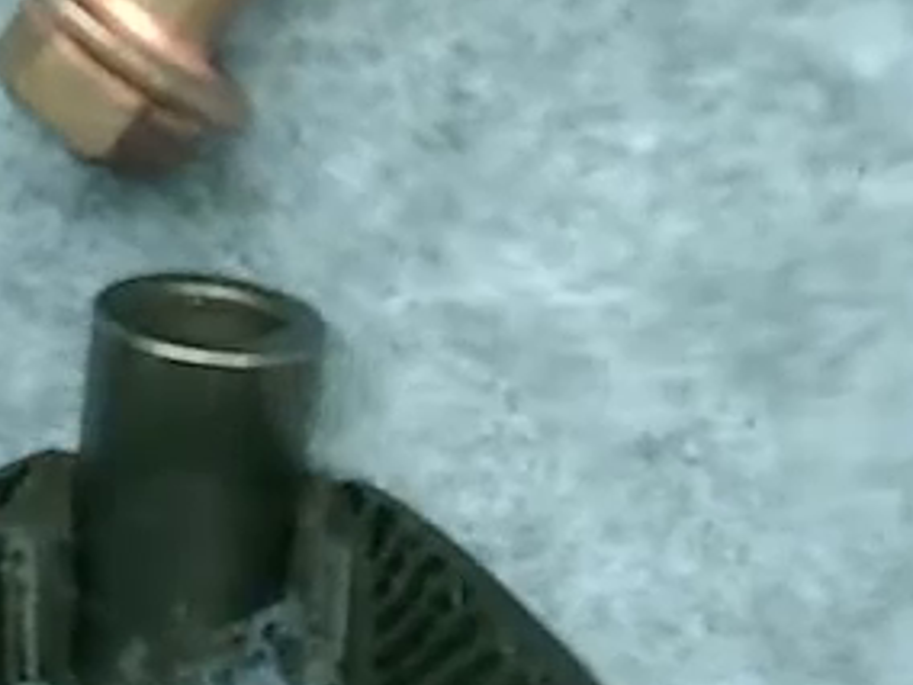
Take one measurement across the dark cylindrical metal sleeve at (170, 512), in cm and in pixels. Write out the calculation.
Real size ≈ 1.7 cm
Endpoints: (75, 501), (292, 526)
Size in pixels = sqrt((292 - 75)^2 + (526 - 501)^2) = 218 px
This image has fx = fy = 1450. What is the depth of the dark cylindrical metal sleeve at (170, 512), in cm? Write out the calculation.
Distance from the camera = focal length * real size / size in pixels = 1450 * 1.7 / 218 = 11.3 cm
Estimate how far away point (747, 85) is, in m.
0.105
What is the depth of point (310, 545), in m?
0.112
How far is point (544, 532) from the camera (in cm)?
11.7
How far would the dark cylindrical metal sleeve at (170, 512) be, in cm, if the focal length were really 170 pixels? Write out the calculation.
Distance from the camera = focal length * real size / size in pixels = 170 * 1.7 / 218 = 1.3 cm
